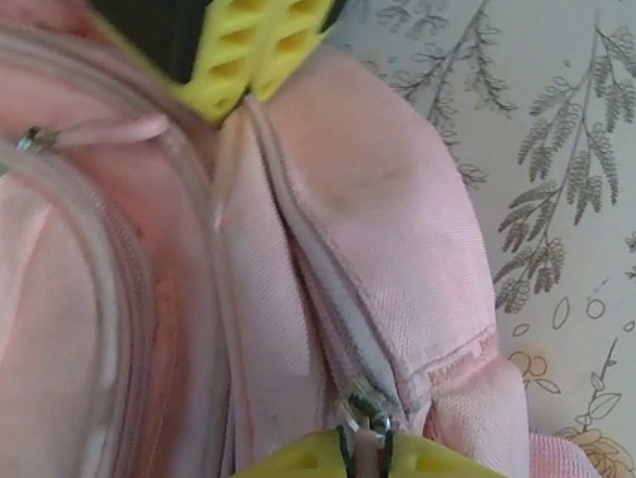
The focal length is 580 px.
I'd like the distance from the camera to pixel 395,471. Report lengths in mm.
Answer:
I'd estimate 76 mm.
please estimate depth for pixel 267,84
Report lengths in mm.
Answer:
Roughly 151 mm from the viewpoint.
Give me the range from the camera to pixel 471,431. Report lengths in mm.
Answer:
I'd say 113 mm.
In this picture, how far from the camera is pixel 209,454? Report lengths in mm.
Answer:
Pixel 209,454 sits about 150 mm away.
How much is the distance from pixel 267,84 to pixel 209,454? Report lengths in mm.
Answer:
Approximately 97 mm.
